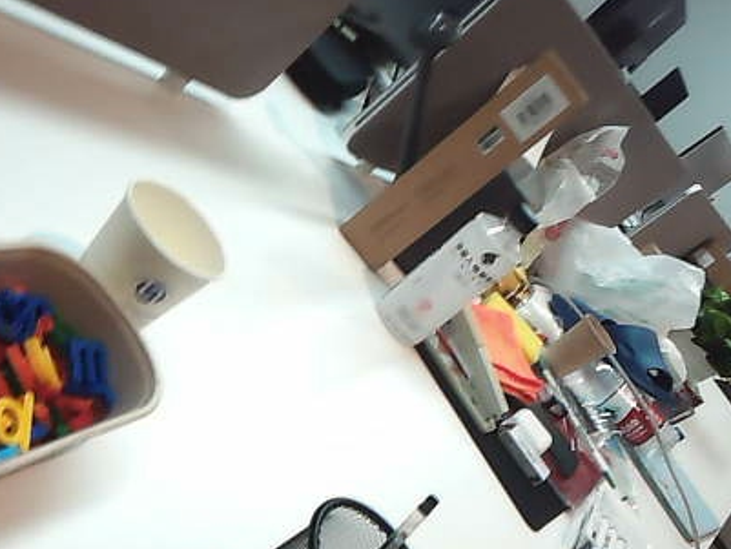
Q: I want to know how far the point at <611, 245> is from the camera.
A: 173.7 cm
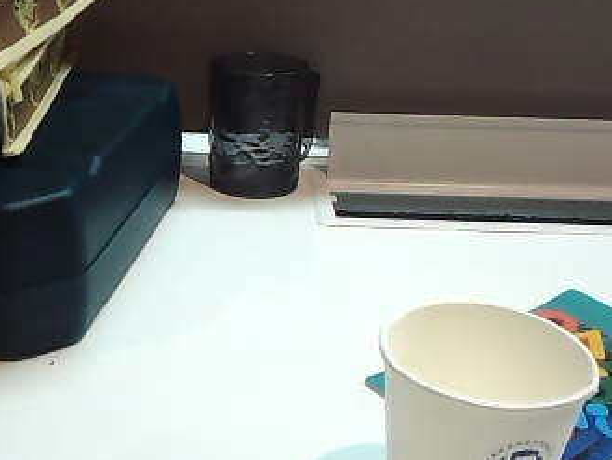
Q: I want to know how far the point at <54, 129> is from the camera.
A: 49.9 cm
